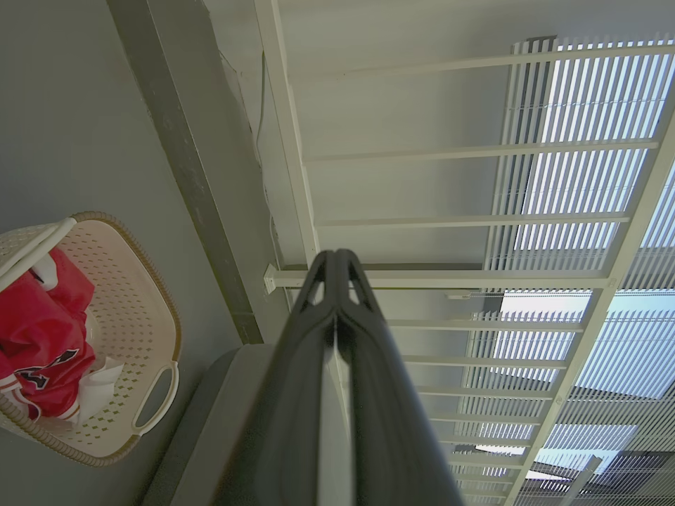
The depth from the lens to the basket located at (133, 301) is 52.0 cm.
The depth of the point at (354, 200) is 118.9 cm.
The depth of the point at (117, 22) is 56.8 cm.
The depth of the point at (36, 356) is 34.8 cm.
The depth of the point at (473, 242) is 118.8 cm.
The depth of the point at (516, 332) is 118.6 cm.
